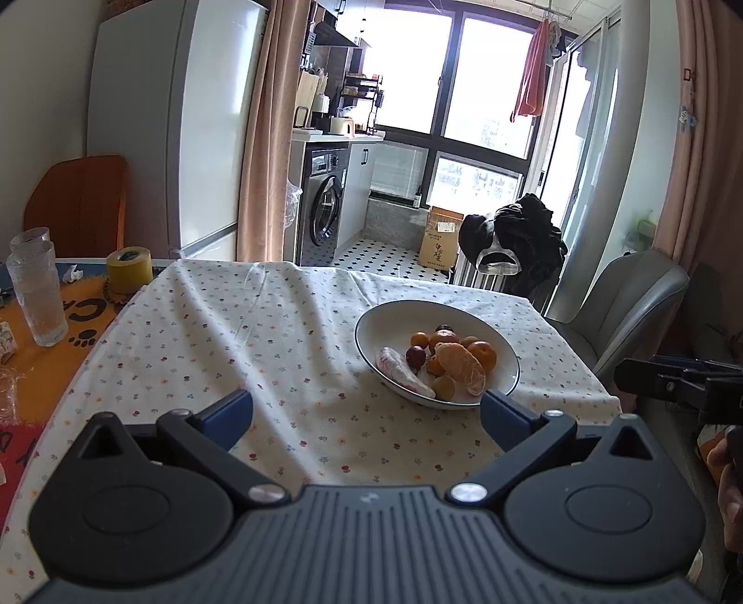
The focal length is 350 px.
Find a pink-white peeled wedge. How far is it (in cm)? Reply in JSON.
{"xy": [400, 372], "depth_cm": 36.3}
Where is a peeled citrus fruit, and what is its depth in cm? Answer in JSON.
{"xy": [462, 365], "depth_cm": 38.4}
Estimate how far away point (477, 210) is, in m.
2.81
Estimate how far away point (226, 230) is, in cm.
118.0
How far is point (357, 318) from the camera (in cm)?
50.2
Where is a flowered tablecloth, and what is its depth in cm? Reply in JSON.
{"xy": [260, 325], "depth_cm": 44.5}
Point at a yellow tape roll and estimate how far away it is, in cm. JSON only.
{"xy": [130, 270], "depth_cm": 44.1}
